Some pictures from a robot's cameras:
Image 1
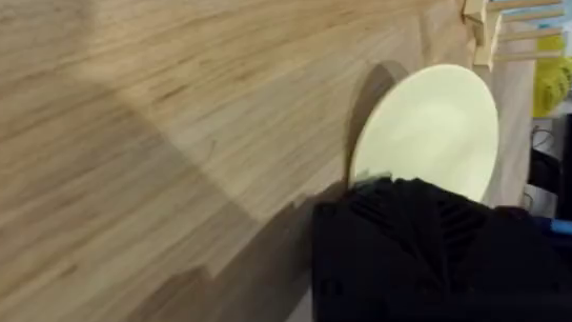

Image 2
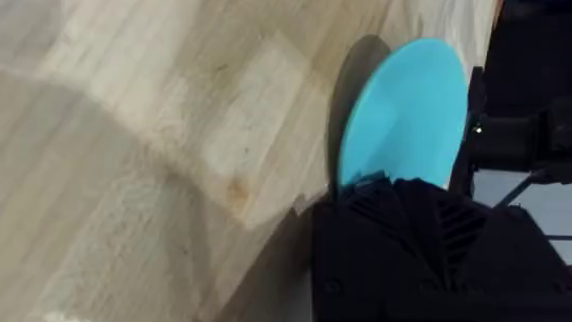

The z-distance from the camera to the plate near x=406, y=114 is 19 cm.
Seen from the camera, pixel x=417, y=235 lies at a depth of 15 cm.
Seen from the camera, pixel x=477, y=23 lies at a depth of 49 cm.
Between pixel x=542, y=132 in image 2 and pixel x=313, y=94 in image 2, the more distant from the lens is pixel x=542, y=132 in image 2.
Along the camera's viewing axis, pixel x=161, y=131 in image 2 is 10 cm out.
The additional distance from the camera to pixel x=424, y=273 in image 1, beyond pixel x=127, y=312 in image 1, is 3 cm.
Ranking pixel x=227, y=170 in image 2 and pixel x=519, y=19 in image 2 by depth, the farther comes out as pixel x=519, y=19 in image 2.
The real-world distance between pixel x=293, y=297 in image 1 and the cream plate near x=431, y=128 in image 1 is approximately 11 cm.
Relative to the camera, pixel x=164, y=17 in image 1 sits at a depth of 10 cm.
